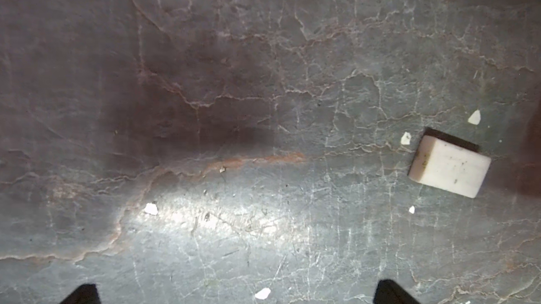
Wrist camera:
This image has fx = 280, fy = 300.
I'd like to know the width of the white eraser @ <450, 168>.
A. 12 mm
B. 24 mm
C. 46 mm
B
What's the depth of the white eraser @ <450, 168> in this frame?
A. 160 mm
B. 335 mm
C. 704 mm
A
